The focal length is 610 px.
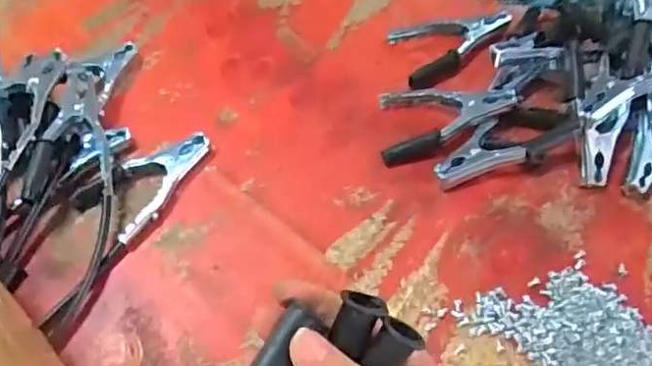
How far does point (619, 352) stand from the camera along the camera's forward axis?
0.54 meters

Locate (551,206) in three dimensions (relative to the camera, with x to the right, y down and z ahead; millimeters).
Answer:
(228, 24, 629)

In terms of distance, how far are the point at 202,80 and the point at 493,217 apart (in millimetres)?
350

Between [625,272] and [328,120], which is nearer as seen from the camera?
[625,272]

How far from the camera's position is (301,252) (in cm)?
58.8

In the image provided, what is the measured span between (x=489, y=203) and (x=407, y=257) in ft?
0.36

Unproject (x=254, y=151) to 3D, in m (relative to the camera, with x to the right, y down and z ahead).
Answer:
(-0.076, -0.033, 0.643)

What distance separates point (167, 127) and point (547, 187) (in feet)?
1.33

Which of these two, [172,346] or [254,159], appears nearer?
[172,346]

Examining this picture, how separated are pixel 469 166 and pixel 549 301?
150 mm

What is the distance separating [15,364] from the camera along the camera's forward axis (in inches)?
15.39

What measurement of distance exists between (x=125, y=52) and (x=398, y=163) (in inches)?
13.01

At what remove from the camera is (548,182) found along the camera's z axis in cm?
64.0

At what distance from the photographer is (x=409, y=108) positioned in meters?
0.68

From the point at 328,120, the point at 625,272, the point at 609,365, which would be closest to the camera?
the point at 609,365

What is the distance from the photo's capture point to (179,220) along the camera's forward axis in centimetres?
60.5

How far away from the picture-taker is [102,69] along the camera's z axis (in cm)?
65.8

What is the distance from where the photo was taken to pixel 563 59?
0.66 meters

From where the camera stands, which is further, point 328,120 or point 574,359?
point 328,120

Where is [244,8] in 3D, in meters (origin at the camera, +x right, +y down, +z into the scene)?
(-0.100, -0.211, 0.738)

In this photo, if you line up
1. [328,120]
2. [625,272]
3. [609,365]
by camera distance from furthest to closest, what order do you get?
[328,120]
[625,272]
[609,365]

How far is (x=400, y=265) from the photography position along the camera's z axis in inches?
23.13

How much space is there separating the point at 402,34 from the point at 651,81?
0.27 m
